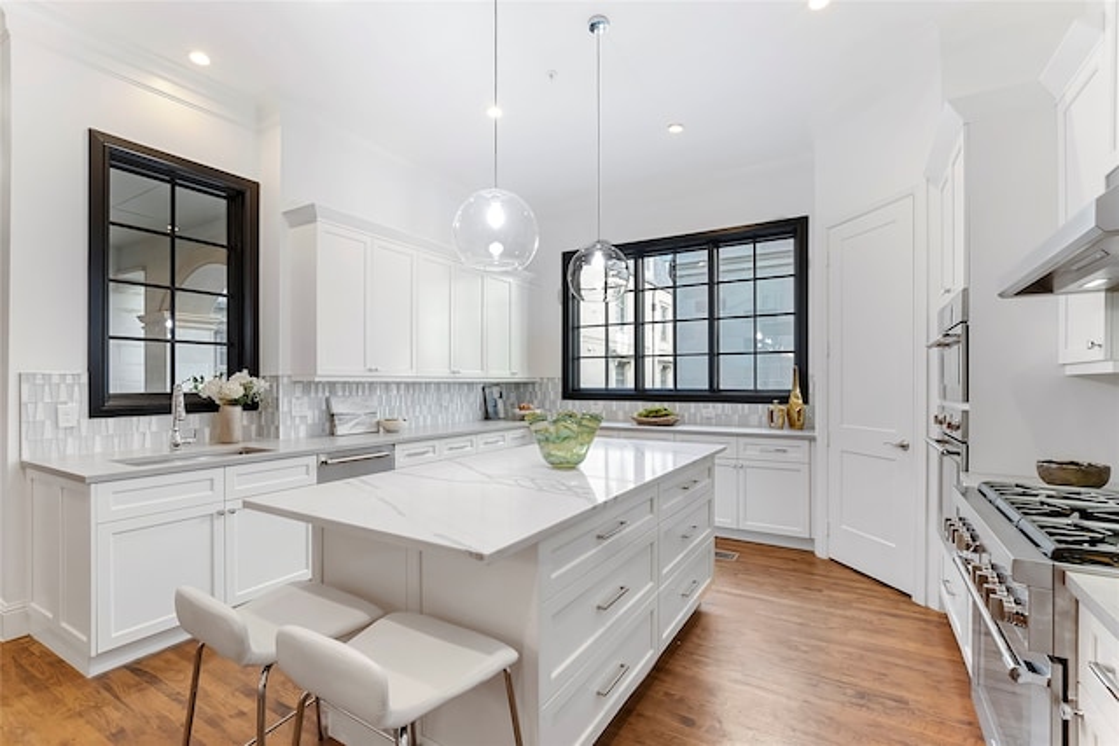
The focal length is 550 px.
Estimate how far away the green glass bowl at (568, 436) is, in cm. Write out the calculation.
Opposite edges: (526, 421), (601, 421)
Actual span ≈ 32.8 cm
Span in the image = 601 - 526 = 75 px
Distance = focal length · actual span / span in the image = 550 · 32.8 / 75 = 240.5 cm
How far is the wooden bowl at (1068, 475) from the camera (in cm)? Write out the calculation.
Opposite edges: (1036, 470), (1110, 475)
Actual span ≈ 26.5 cm
Span in the image = √((1110 - 1036)² + (475 - 470)²) = 74 px
Distance = focal length · actual span / span in the image = 550 · 26.5 / 74 = 197.0 cm
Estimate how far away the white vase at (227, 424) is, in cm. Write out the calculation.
Opposite edges: (229, 404), (229, 443)
Actual span ≈ 23.8 cm
Span in the image = 443 - 404 = 39 px
Distance = focal length · actual span / span in the image = 550 · 23.8 / 39 = 335.6 cm
